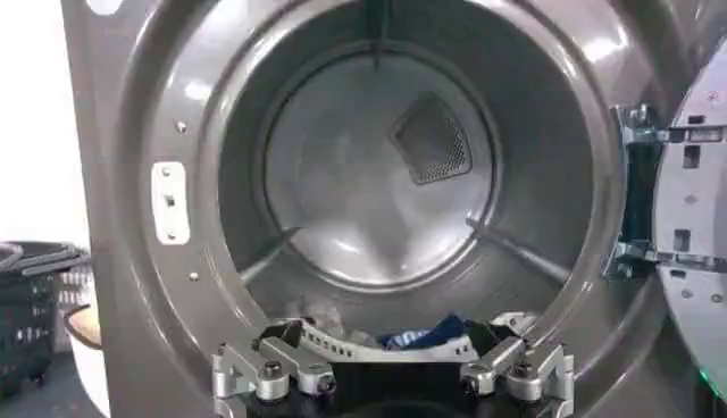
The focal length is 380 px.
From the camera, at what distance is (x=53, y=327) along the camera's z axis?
0.215 feet

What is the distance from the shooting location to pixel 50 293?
0.064 meters

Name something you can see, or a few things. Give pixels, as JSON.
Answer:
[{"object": "ribbed white grille", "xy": [341, 345]}]

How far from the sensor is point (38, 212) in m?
0.068
